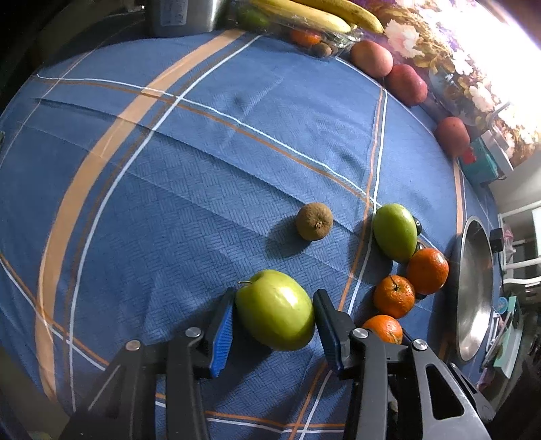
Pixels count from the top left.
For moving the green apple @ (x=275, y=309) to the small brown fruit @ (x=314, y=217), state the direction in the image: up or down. up
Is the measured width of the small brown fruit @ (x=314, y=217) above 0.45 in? yep
